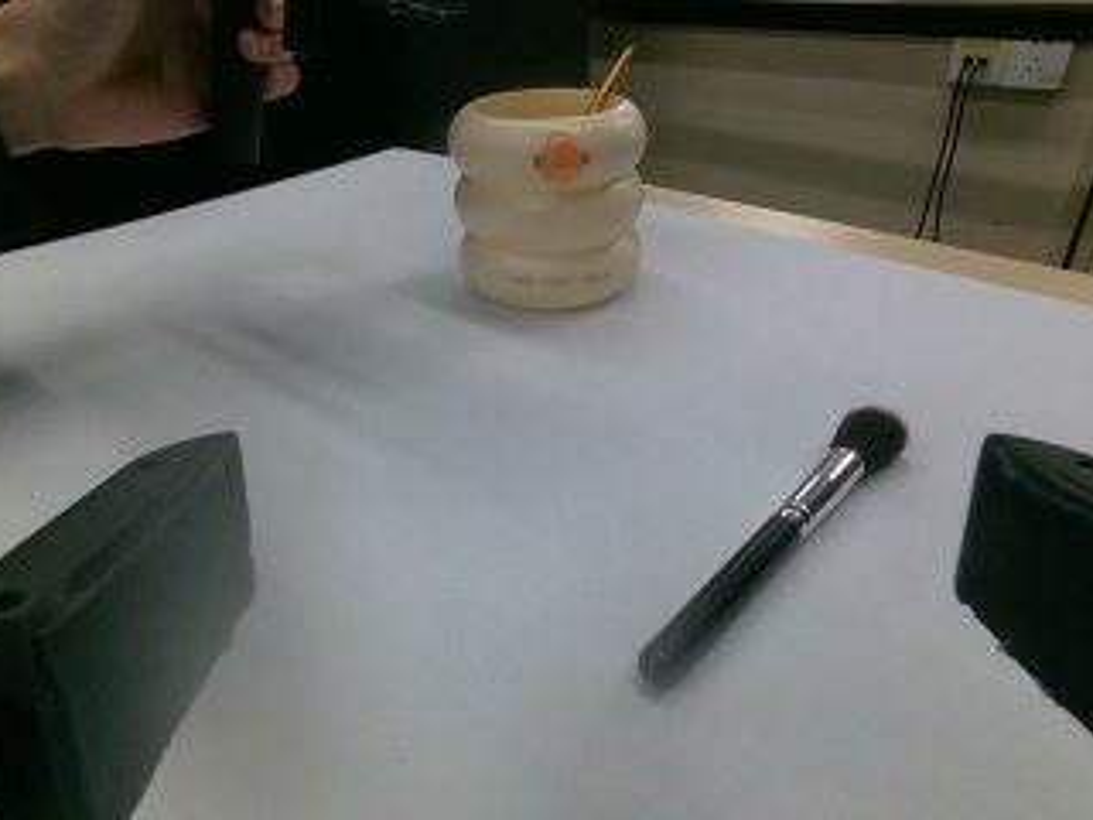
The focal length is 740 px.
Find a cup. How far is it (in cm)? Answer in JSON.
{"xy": [548, 189], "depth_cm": 35.5}
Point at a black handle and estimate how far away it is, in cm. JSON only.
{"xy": [237, 76], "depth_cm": 34.3}
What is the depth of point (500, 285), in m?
0.392
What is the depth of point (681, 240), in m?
0.479
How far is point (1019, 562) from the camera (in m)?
0.081
